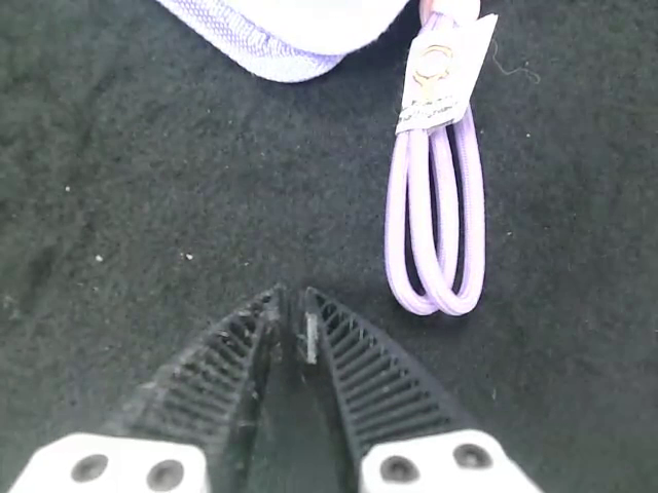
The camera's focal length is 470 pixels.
Work out how far pixel (111, 162) is from the camera's viewpoint. Answer in a sentence.
Answer:
I'd say 14.3 cm.
distance camera pixel (427, 240)
Answer in a sentence.
Answer:
It's 14.3 cm away.
distance pixel (111, 162) and pixel (644, 366)
Tell me briefly.
Answer:
Roughly 19.0 cm in a straight line.
What distance is pixel (167, 58) from the camera at? Tell me briefly.
Answer:
Approximately 14.7 cm.
Let me check the distance from pixel (80, 413) to pixel (522, 276). Tell me briefly.
Answer:
About 14.6 cm.
